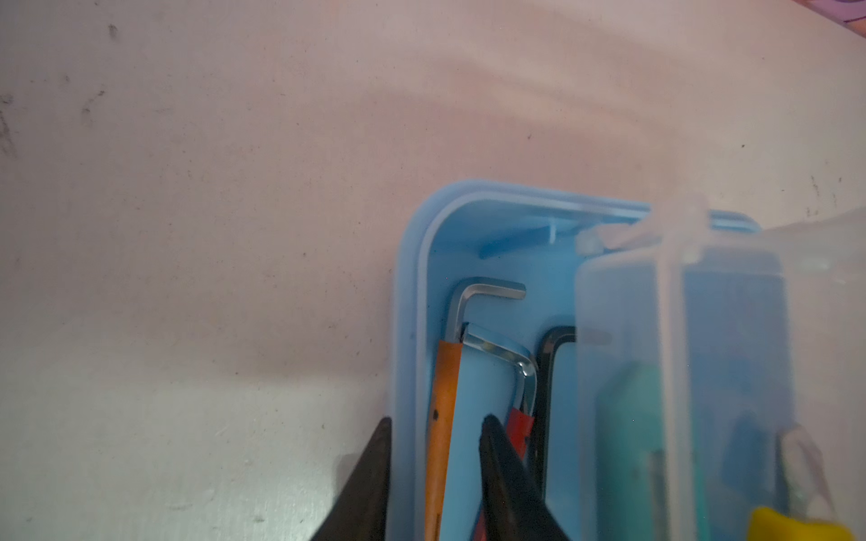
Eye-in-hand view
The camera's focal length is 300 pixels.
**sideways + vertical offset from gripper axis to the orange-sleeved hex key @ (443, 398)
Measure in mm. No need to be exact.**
5 right / 25 down

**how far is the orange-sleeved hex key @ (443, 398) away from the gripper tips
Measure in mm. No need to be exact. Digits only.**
45

